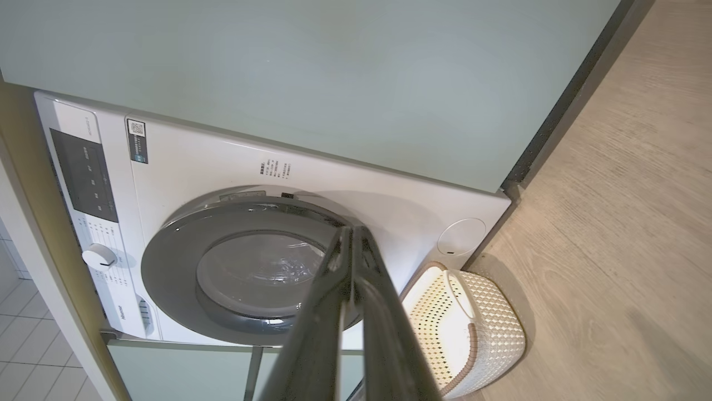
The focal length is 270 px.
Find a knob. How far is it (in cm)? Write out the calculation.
Position in the image: (99, 258)
Edges: (89, 246), (109, 268)
Span in the image = sqrt((109 - 89)^2 + (268 - 246)^2) = 30 px
True span ≈ 5.2 cm
Depth = focal length * true span / span in the image = 270 * 5.2 / 30 = 46.8 cm
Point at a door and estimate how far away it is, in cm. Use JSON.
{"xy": [166, 267], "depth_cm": 51.3}
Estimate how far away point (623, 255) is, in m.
0.383
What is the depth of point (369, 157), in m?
0.457
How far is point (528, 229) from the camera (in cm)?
54.6
